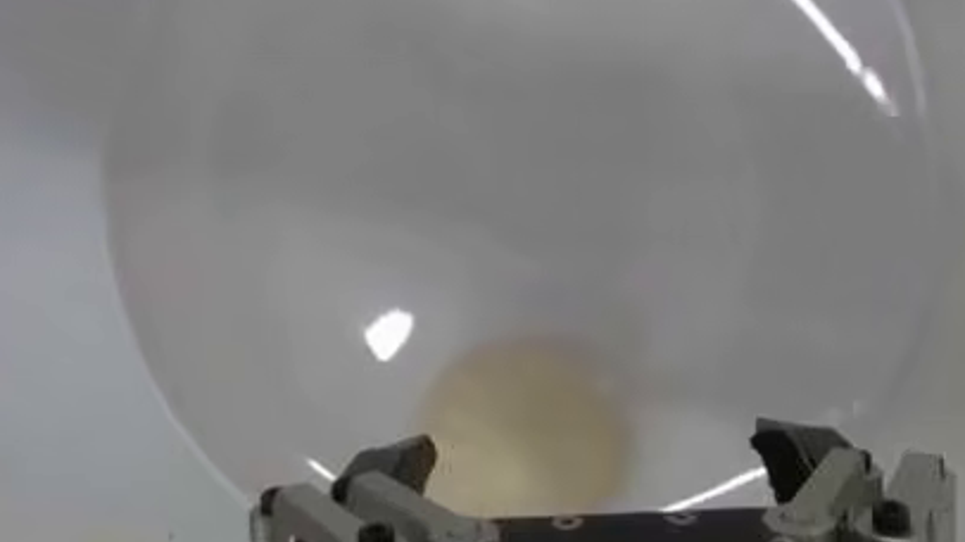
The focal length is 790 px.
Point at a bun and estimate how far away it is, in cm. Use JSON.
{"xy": [526, 426], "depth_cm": 30.7}
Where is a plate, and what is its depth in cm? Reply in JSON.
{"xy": [526, 98], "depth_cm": 30.9}
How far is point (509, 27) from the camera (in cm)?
30.6
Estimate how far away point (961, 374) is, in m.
0.335
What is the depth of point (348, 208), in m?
0.303
